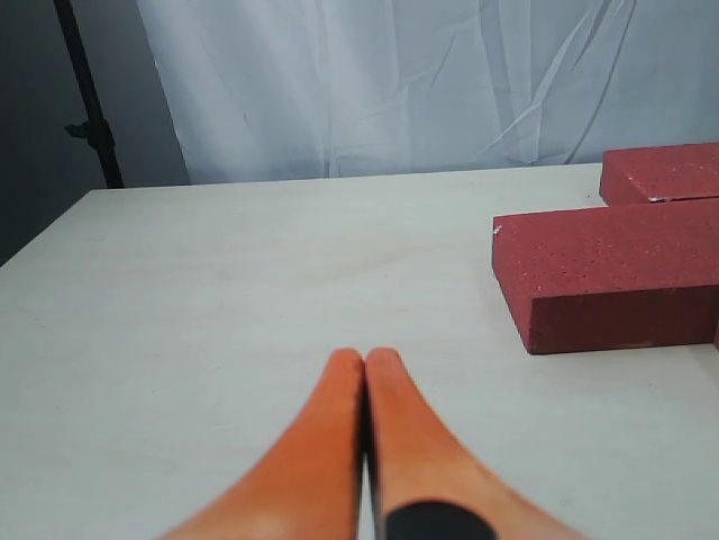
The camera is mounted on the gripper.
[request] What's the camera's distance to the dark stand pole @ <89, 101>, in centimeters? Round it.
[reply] 71
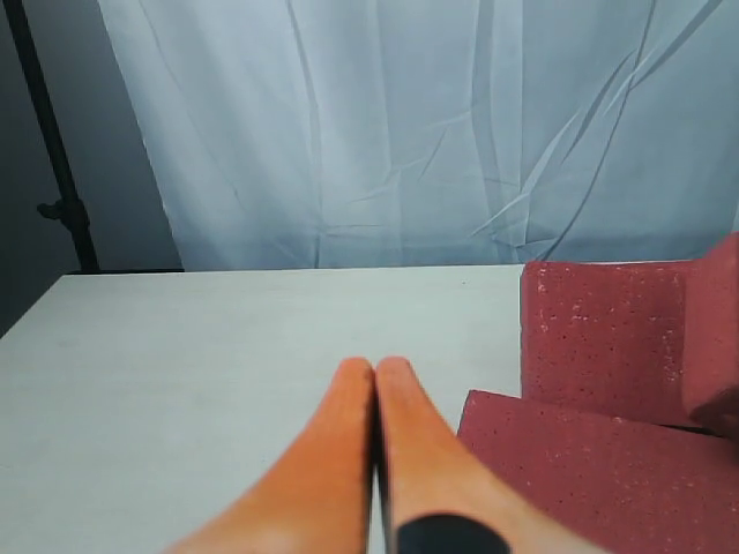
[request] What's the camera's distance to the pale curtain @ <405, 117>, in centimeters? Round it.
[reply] 64
